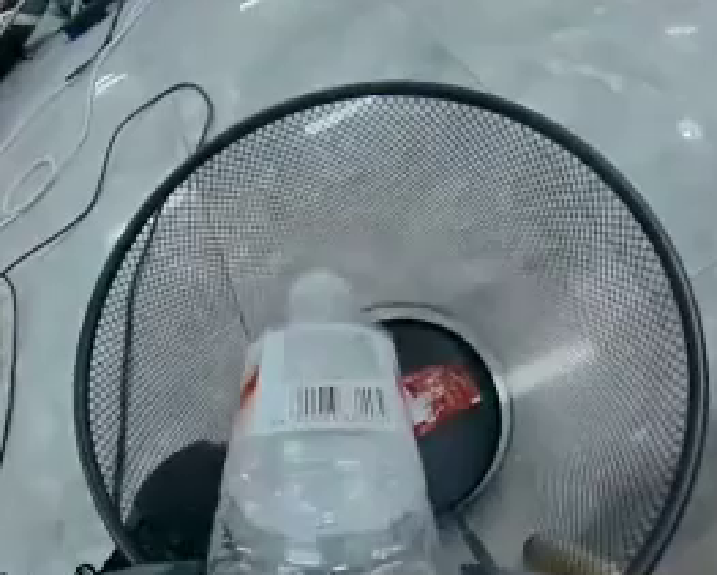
I want the one farther from the camera, pixel (505, 44) or the wrapper at (440, 393).
Answer:
pixel (505, 44)
Does the camera see pixel (399, 268) from a shorter distance than pixel (6, 36)? Reply YES or NO.
Answer:
YES
What depth does the camera see pixel (483, 347) at? (Unit: inches) Digits only.
Answer:
15.6
how far away is the wrapper at (440, 393) from pixel (672, 113)
(Unit: inches) Digits only.
Answer:
19.4
